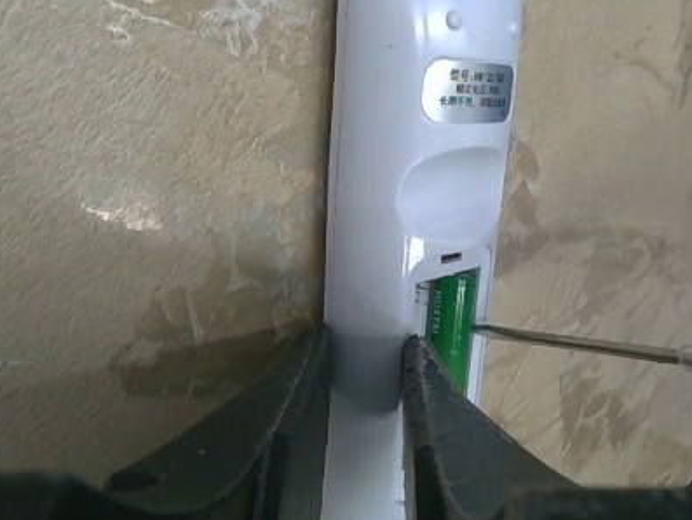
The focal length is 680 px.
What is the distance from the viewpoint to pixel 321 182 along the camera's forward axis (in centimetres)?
14.3

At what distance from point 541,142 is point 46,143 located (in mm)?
133

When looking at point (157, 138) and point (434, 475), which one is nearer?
point (434, 475)

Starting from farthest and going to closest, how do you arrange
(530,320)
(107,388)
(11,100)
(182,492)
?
1. (530,320)
2. (107,388)
3. (11,100)
4. (182,492)

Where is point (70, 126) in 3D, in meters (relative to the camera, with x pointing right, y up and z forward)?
(-0.042, 0.021, 0.108)

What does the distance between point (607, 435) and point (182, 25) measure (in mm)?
239

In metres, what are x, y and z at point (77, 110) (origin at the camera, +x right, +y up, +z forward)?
(-0.041, 0.023, 0.108)

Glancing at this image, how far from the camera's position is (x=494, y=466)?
0.262 feet

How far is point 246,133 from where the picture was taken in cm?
12.8

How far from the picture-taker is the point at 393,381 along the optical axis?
0.15m

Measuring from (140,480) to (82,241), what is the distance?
2.00 inches

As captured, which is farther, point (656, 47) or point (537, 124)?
point (656, 47)

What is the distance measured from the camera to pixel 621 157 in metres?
0.23

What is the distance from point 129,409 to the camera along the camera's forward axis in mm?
128

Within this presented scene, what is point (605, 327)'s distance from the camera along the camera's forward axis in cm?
24.9

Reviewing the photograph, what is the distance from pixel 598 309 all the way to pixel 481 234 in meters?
0.11

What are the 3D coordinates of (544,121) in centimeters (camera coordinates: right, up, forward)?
(5.7, 4.0, 18.9)

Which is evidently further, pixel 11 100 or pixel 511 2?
pixel 511 2

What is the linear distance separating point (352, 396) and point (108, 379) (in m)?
0.05

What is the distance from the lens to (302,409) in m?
0.11

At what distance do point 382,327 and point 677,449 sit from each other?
27.4 cm

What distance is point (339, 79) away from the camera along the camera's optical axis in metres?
0.13

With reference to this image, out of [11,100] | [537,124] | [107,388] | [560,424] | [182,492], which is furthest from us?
[560,424]
